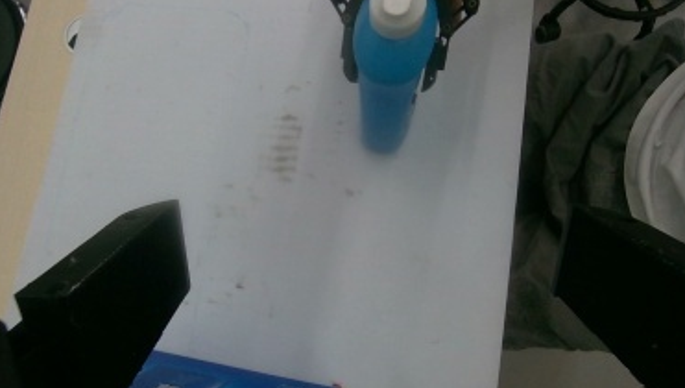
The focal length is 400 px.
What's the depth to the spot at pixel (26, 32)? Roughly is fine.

50 cm

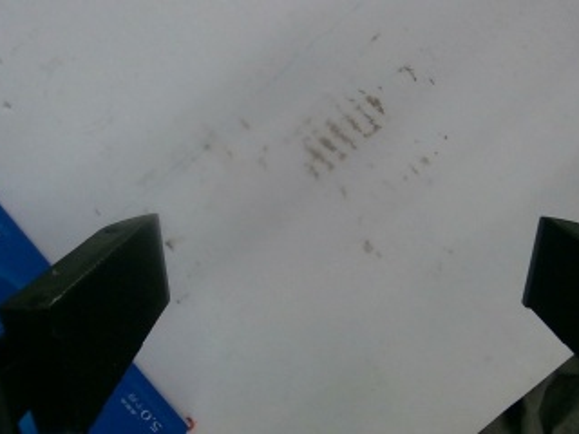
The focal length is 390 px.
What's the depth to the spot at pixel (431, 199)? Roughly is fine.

28 cm

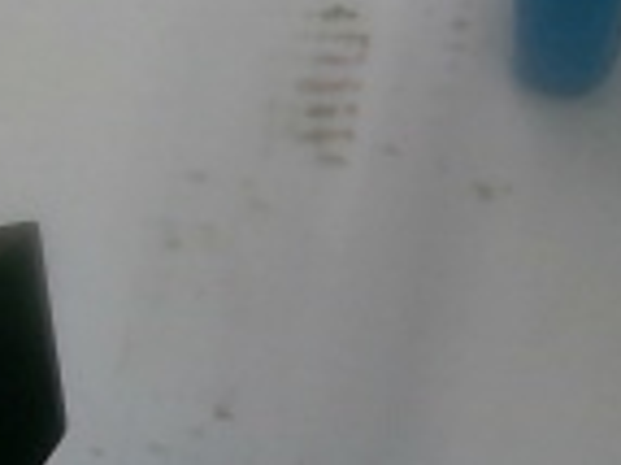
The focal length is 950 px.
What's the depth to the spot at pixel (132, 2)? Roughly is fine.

44 cm

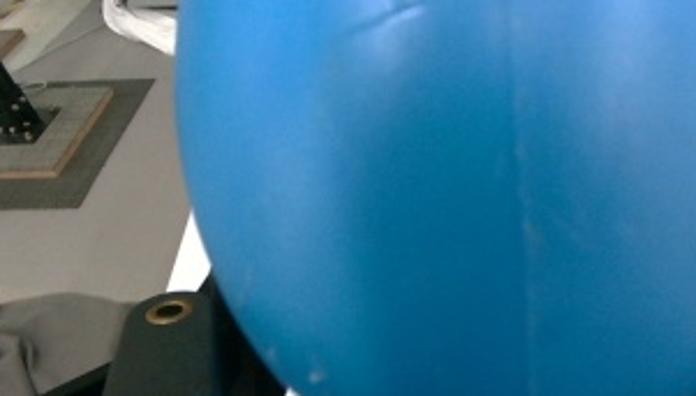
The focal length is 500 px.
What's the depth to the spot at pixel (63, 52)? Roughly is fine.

189 cm

